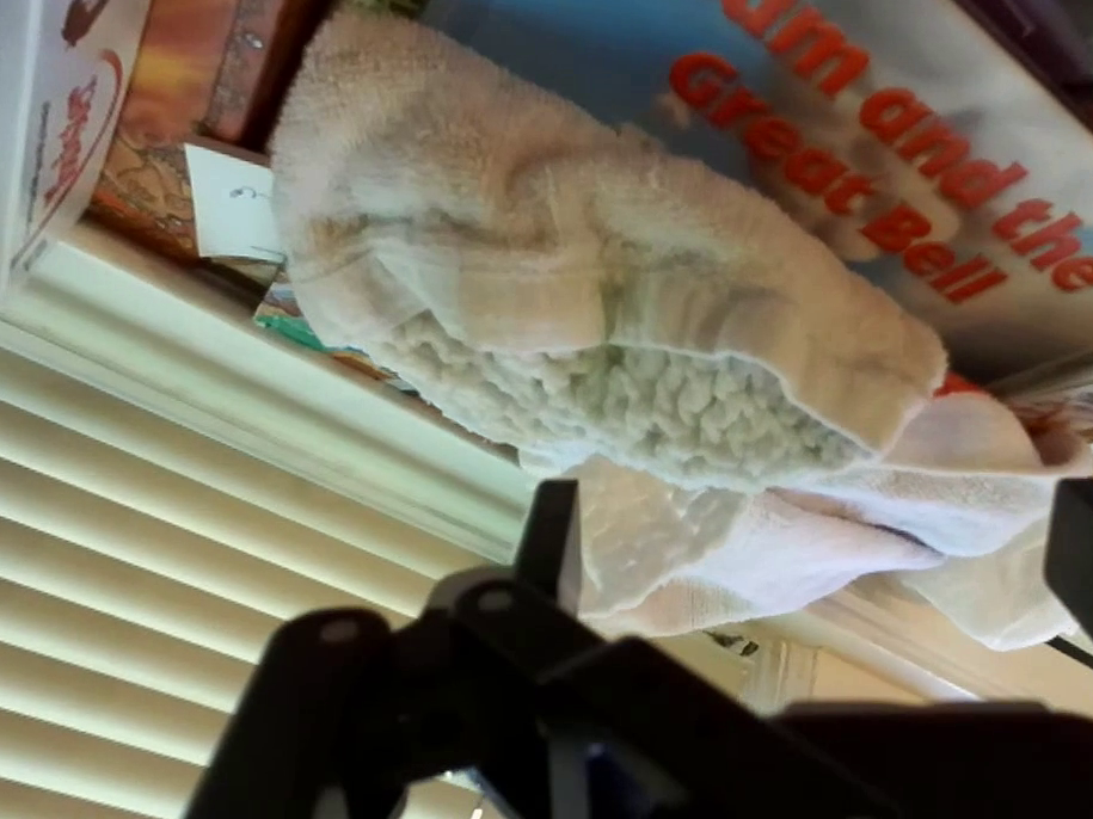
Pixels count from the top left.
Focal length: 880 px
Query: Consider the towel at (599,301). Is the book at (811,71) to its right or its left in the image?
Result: right
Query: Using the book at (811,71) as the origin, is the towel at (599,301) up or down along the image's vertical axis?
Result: down
